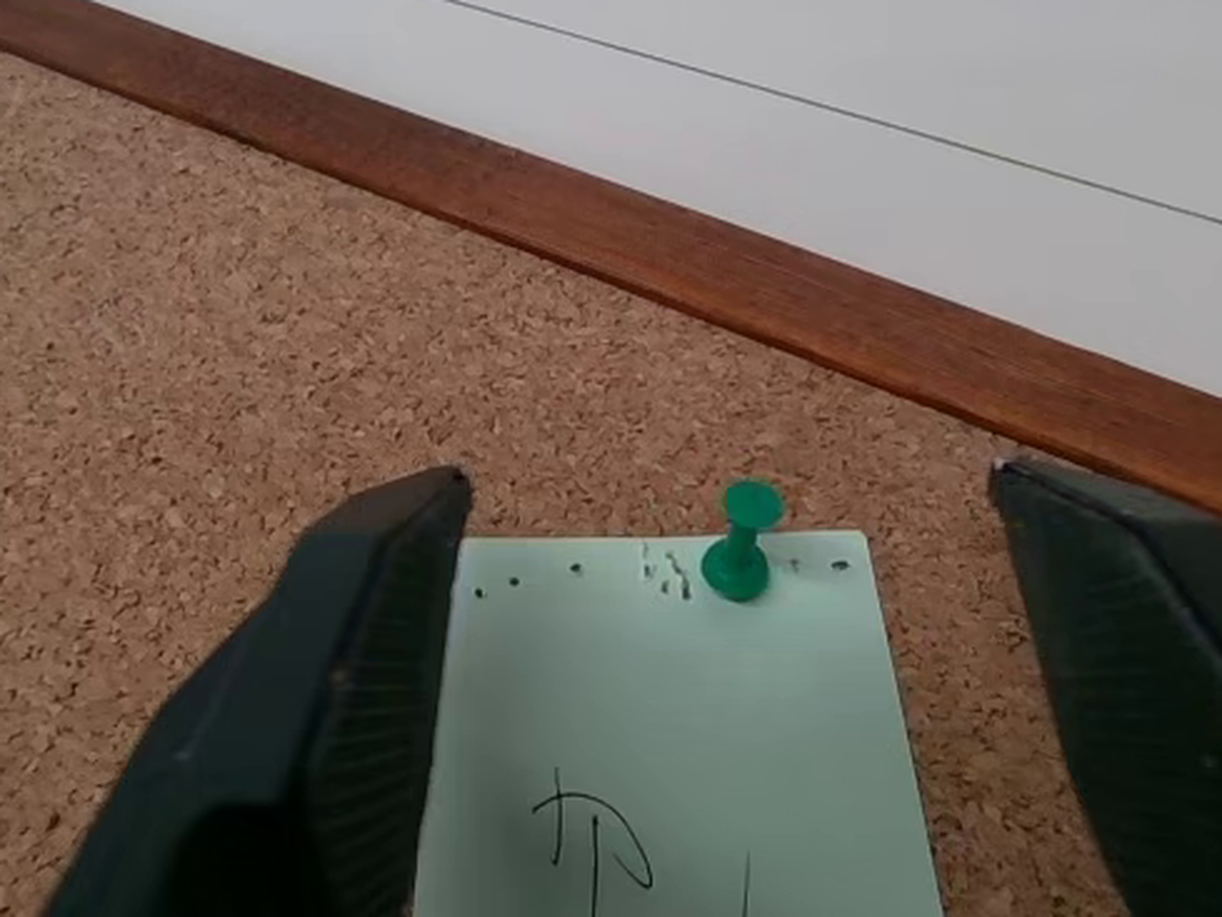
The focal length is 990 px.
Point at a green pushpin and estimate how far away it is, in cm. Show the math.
Pixel: (738, 540)
Endpoints: (725, 599), (765, 480)
Size in the image = sqrt((765 - 725)^2 + (599 - 480)^2) = 126 px
True size: about 1.4 cm
Depth = focal length * true size / size in the image = 990 * 1.4 / 126 = 11.0 cm
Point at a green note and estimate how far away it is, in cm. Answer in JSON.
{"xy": [688, 805], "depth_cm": 10.0}
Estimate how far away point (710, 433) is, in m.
0.129
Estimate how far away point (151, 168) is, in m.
0.159
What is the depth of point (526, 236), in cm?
14.8
